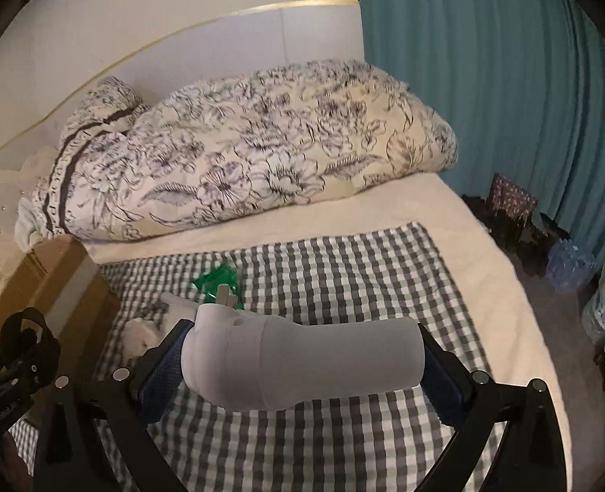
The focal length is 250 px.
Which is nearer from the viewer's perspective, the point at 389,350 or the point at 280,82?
the point at 389,350

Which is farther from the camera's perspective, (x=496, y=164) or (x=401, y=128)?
(x=496, y=164)

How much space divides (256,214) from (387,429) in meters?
0.41

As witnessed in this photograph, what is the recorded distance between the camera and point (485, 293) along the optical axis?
0.26m

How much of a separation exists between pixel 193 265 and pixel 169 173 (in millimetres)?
191

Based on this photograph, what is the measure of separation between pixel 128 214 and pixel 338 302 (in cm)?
44.0

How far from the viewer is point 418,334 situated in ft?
0.29

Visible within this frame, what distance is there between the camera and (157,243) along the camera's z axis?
451 mm

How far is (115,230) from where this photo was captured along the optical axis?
1.386 feet

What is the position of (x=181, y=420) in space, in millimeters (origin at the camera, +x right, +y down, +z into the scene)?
(-133, 189, 197)

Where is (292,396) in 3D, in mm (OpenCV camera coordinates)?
(-4, 59, 85)

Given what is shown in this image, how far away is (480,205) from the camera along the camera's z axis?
1300 mm

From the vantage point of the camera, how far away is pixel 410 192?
0.46m

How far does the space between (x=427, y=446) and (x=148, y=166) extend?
0.61m

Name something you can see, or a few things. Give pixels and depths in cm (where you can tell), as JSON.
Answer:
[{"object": "white plug adapter", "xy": [302, 359], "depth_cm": 8.7}, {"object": "teal curtain", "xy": [502, 102]}, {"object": "green packet", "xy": [216, 281]}, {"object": "checked cloth", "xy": [342, 271], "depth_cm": 32.4}]

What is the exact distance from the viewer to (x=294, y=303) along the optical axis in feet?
0.99

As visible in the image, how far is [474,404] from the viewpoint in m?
0.05

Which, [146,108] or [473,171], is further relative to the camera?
[473,171]
